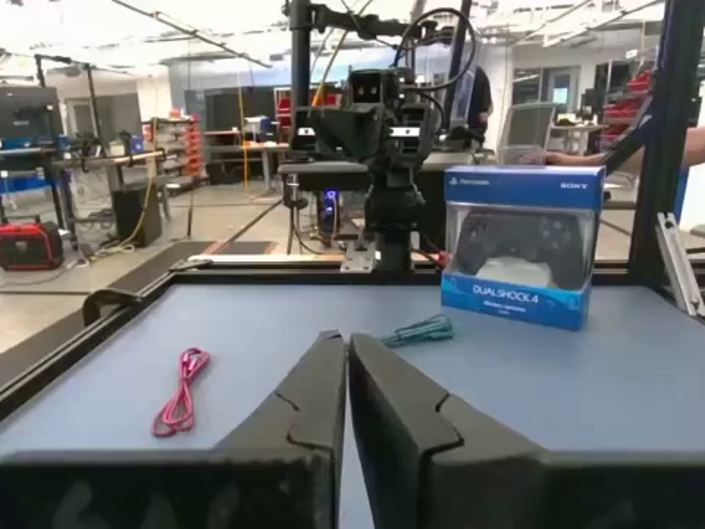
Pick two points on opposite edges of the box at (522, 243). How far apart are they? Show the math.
Actual span ≈ 16.7 cm
Endpoints: (520, 319), (525, 166)
Span in pixels = sqrt((525 - 520)^2 + (319 - 166)^2) = 153 px
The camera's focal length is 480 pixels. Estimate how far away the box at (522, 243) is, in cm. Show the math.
Distance = focal length * actual span / span in pixels = 480 * 16.7 / 153 = 52.4 cm
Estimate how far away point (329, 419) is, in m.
0.07
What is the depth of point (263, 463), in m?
0.04
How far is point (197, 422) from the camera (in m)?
0.39
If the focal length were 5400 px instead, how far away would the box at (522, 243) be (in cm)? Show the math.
Distance = focal length * actual span / span in pixels = 5400 * 16.7 / 153 = 589.4 cm
